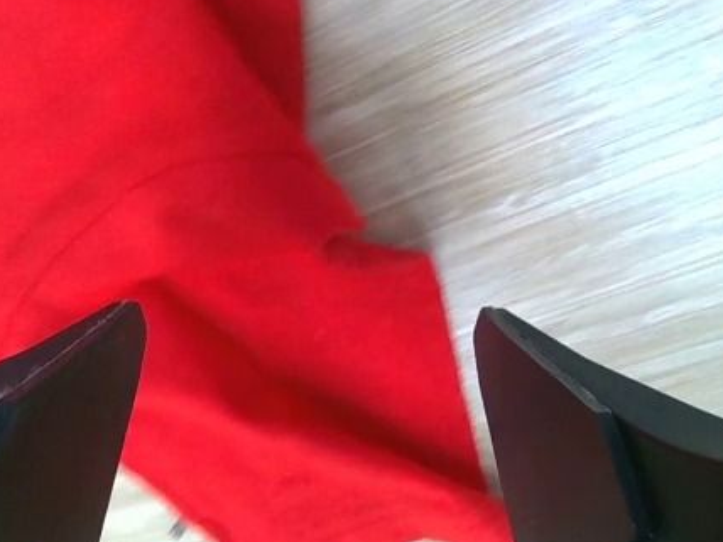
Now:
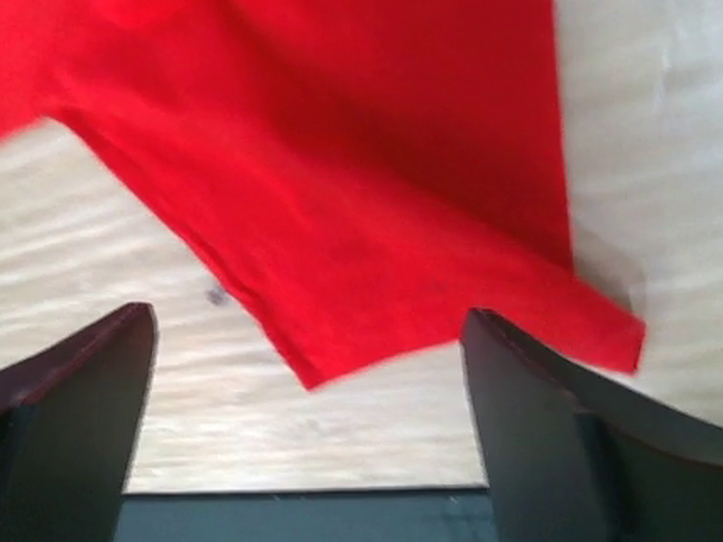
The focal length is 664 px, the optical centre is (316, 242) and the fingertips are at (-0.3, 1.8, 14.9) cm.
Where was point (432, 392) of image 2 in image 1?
out of view
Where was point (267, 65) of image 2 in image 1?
[210, 339]
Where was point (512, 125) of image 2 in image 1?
[418, 377]
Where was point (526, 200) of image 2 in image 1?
[436, 434]
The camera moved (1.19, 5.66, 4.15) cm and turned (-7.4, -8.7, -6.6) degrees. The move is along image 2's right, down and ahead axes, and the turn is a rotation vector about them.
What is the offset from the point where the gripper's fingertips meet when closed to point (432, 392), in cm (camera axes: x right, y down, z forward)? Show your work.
In image 1: out of view, so can't triangulate
Depth by eye ≈ 23.4 cm
Right of the camera = (x − centre x) × depth / focal length = (432 − 316) × 23.4 / 664 = 4.1 cm
Down from the camera = (y − centre y) × depth / focal length = (392 − 242) × 23.4 / 664 = 5.3 cm
Offset = (right, down, depth) − fingertips = (4.1, 5.3, 23.4) − (-0.3, 1.8, 14.9) = (4.4, 3.5, 8.5) cm
Between the fingers? no
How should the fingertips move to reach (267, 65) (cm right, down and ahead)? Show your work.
In image 1: (210, 339)
Lens distortion: small
Corrected for the turn = (210, 339) rotated by (7.4, 8.7, 6.6) degrees = (307, 245)
Shift in y = 245 − 65 = 180 px
Pixels from centre = 245 − 242 = 3 px
Depth = (focal length × move down − pixels from centre × move ahead) / shift = (664 × 5.66 − 3 × 4.15) / 180 = (3758.24 − 12.45) / 180 = 3745.79 / 180 = 20.8 cm
Right of the camera = (x − centre x) × depth / focal length = (267 − 316) × 20.8 / 664 = -1.5 cm
Down from the camera = (y − centre y) × depth / focal length = (65 − 242) × 20.8 / 664 = -5.5 cm
Offset = (right, down, depth) − fingertips = (-1.5, -5.5, 20.8) − (-0.3, 1.8, 14.9) = (-1.2, -7.3, 5.9) cm
Between the fingers? no
